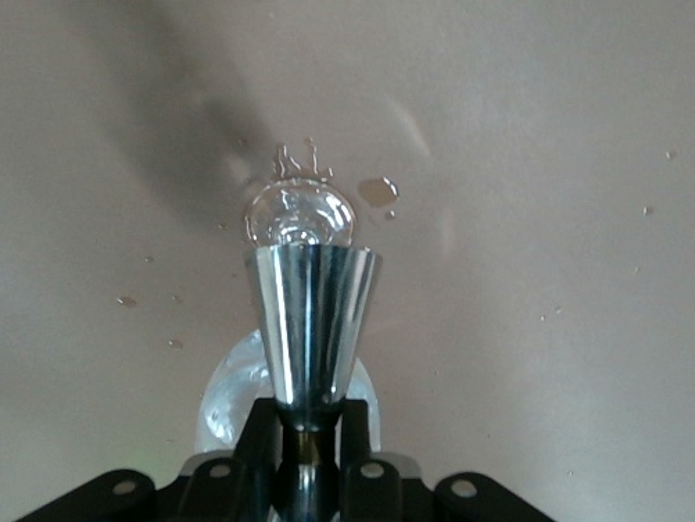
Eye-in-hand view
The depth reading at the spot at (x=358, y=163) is 30.9 centimetres.
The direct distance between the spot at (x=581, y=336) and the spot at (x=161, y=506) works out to 37.4 centimetres.
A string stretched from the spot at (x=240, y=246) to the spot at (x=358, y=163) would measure 9.6 centimetres.
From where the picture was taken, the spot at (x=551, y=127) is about 29.9 centimetres away.
